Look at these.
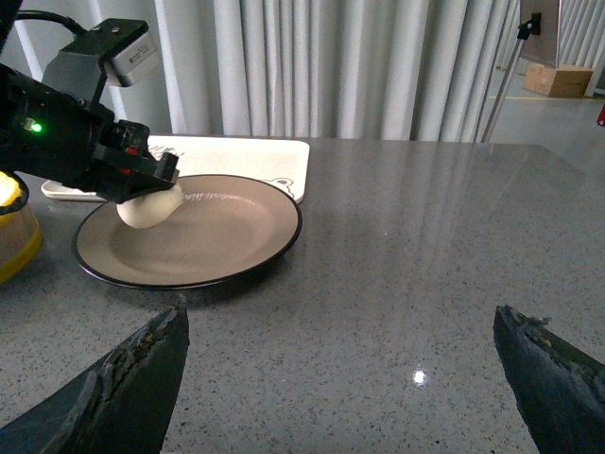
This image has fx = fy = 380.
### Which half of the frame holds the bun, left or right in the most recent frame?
left

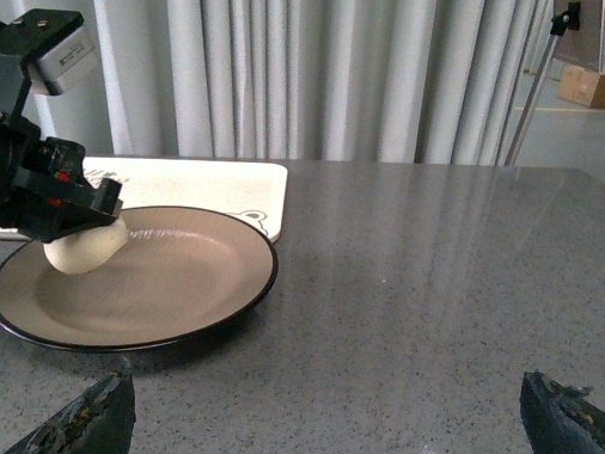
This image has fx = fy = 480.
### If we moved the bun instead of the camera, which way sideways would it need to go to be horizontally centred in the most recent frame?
right

